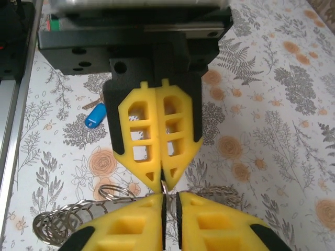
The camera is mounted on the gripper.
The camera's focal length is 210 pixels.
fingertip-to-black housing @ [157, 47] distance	0.076 metres.
